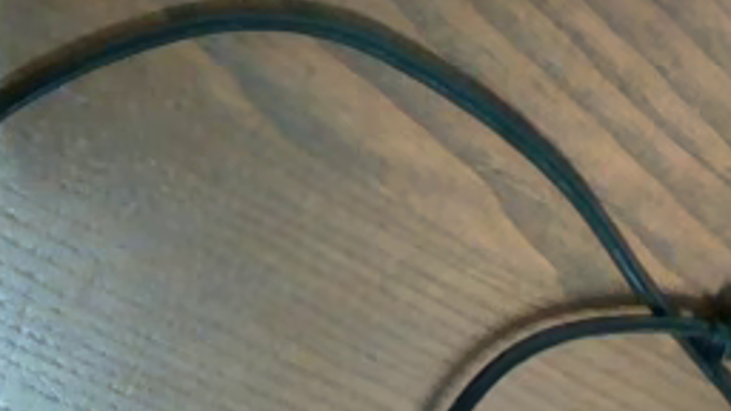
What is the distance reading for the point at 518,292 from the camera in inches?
9.05

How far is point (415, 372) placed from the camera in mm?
226

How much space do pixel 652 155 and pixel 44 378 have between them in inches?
5.96

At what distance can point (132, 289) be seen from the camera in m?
0.197

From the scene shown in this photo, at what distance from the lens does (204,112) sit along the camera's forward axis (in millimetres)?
192

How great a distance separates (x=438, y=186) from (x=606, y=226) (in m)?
0.048

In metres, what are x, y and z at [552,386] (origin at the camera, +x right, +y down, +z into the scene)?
(0.048, 0.046, 0.241)

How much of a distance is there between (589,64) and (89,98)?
115 millimetres

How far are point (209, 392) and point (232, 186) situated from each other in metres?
0.047

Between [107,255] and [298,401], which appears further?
[298,401]

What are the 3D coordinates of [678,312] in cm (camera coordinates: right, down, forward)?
(8.4, 2.8, 24.9)

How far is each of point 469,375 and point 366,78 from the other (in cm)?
7.9

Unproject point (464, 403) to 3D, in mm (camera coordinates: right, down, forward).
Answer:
(24, 48, 231)

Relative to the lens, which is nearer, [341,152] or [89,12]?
[89,12]

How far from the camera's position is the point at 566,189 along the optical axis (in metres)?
0.226

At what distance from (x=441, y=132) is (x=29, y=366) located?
0.330 ft

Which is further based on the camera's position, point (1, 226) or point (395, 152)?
point (395, 152)

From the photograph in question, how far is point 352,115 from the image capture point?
20.3 centimetres

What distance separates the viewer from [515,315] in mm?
231

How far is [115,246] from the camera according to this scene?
0.193 meters

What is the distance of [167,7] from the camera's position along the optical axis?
184mm
